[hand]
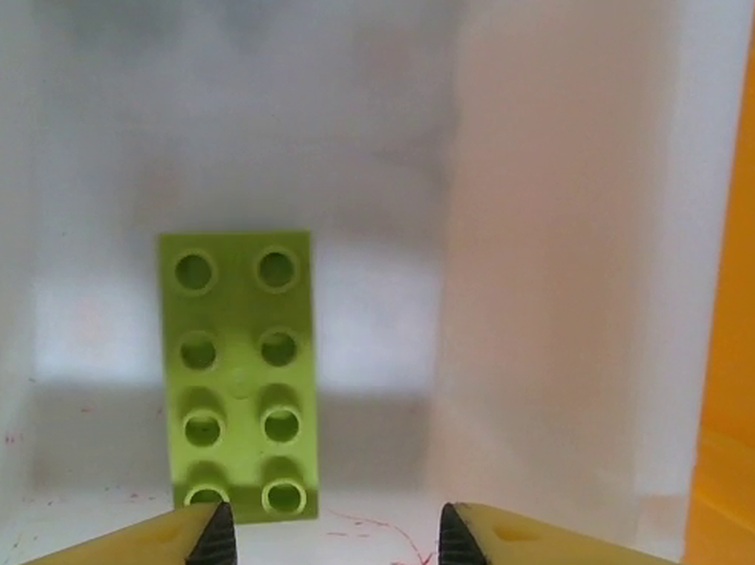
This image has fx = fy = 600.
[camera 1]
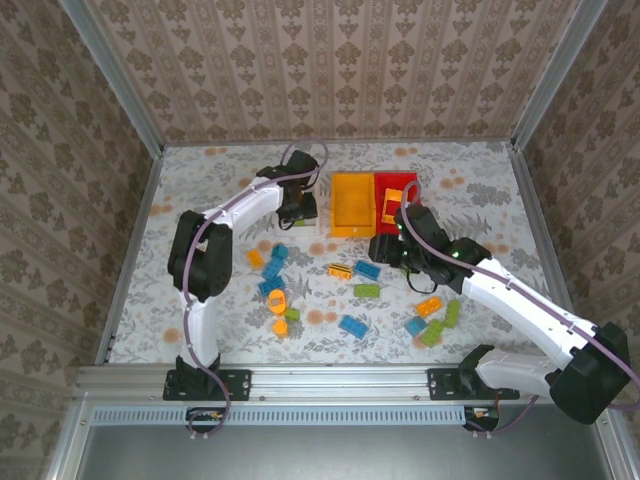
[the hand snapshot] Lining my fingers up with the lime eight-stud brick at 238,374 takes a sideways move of 2.0 centimeters left.
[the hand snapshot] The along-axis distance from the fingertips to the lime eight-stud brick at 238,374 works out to 3.7 centimeters.
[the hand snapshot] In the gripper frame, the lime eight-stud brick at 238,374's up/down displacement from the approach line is 0.6 centimeters up.
